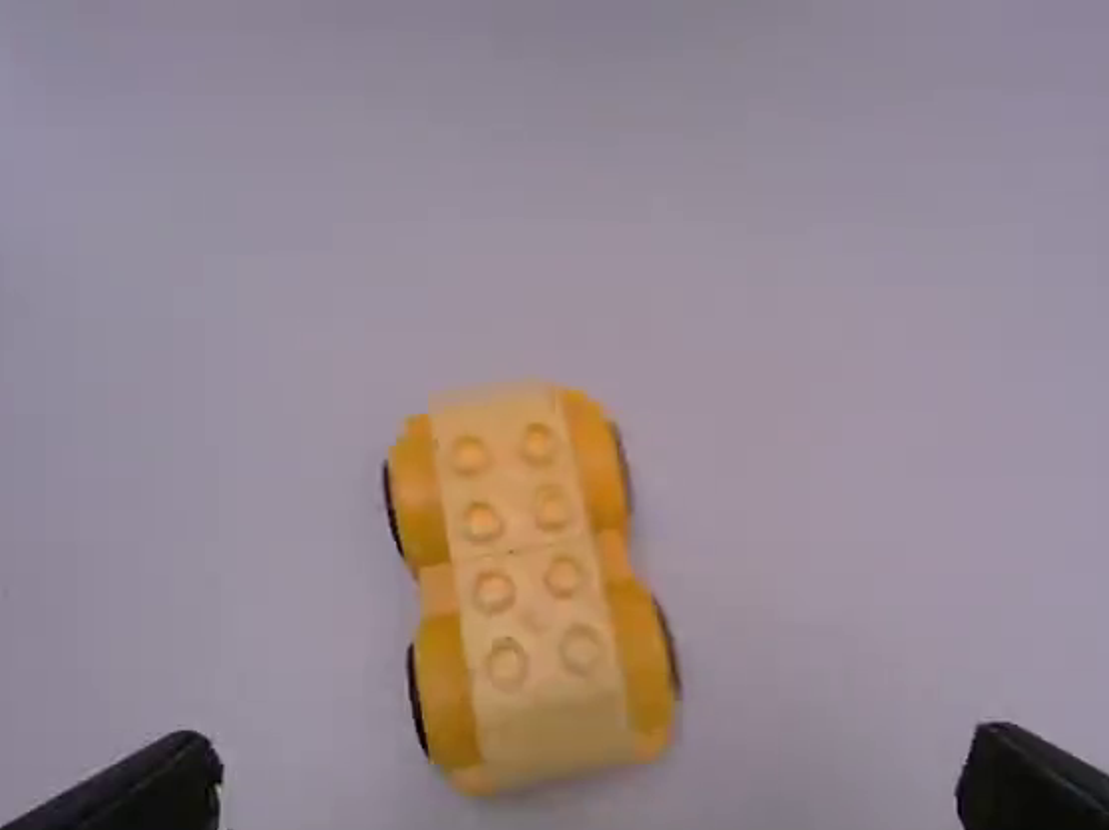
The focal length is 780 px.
Any idea how wide the small yellow plastic block is? I need it in inches. Return JSON.

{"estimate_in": 1.9}

Depth of the small yellow plastic block from the viewer? I need it in inches. Return JSON.

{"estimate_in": 6.4}

